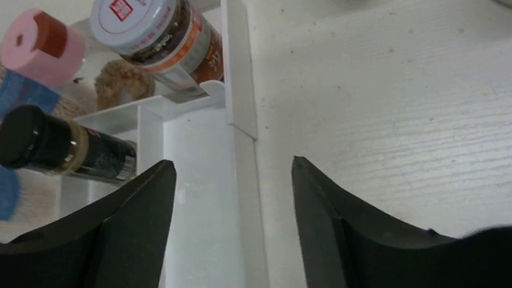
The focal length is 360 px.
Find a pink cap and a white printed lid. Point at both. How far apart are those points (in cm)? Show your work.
Pink cap: at (42, 48), depth ≈ 23.5 cm
White printed lid: at (134, 6), depth ≈ 22.6 cm
Gap across the image ≈ 6.8 cm
Depth gap = 23.5 - 22.6 = 0.9 cm
Total distance = √(gap across the image² + depth gap²) = √(6.8² + 0.9²) = 6.9 cm
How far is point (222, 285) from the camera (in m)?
0.248
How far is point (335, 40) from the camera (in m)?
0.273
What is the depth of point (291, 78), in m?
0.277
